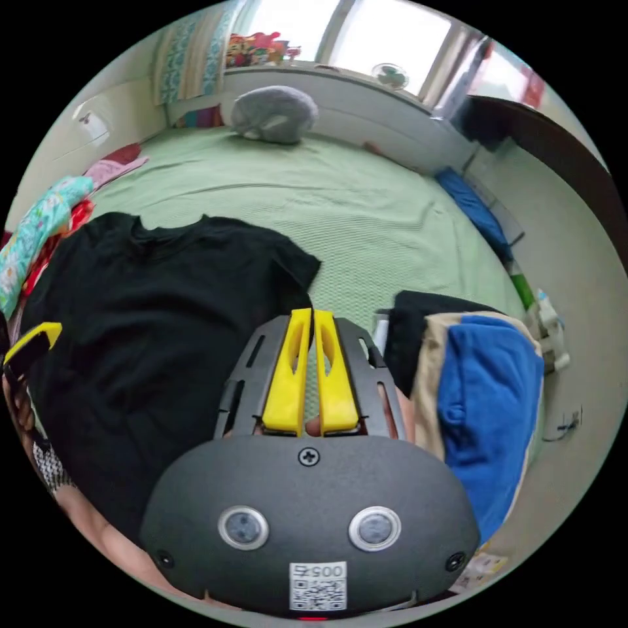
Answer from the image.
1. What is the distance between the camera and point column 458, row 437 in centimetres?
9.5 centimetres
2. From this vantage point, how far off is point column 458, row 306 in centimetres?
19.4 centimetres
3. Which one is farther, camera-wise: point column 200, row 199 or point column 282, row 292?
point column 200, row 199
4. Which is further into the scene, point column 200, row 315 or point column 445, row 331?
point column 200, row 315
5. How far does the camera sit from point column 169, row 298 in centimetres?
21.7 centimetres
